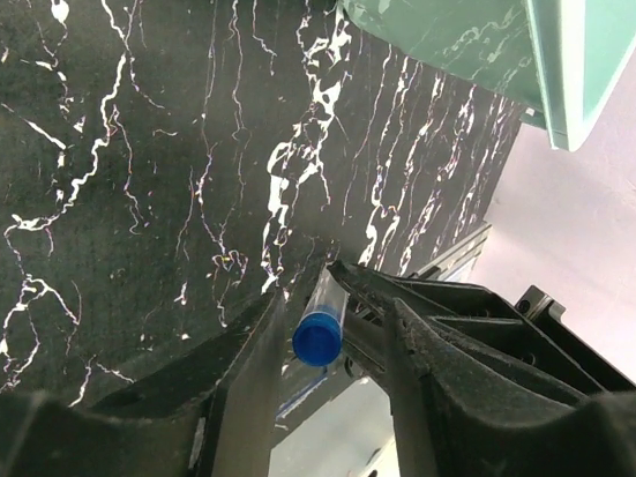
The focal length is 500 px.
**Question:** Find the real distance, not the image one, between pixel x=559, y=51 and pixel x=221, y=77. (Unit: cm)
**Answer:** ~15.3 centimeters

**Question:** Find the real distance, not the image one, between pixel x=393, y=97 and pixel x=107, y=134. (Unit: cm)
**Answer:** ~23.4 centimeters

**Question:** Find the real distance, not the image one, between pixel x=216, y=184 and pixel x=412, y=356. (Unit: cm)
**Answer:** ~20.0 centimeters

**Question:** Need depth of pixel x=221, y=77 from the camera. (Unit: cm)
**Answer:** The depth is 23.8 centimeters.

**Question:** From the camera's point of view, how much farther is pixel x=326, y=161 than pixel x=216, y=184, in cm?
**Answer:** Something like 7.5 centimeters.

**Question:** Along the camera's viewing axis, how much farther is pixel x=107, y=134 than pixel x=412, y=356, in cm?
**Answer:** 11.5 centimeters, approximately.

